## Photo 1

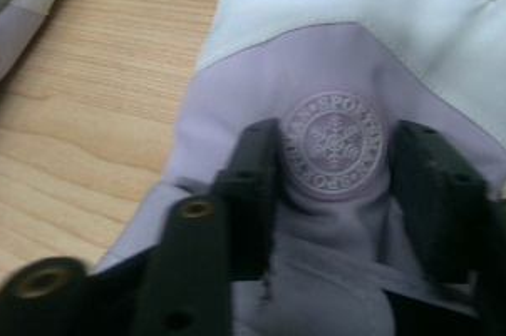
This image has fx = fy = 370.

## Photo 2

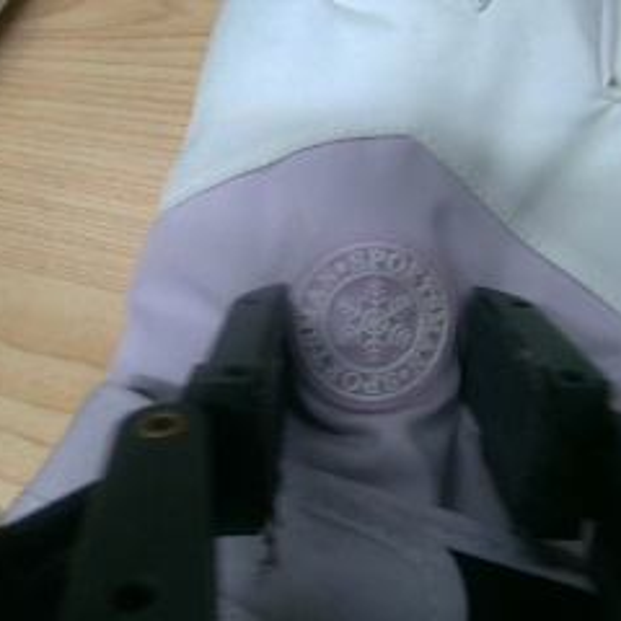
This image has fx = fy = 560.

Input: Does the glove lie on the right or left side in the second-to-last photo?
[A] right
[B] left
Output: [A] right
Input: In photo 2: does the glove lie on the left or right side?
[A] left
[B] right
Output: [B] right
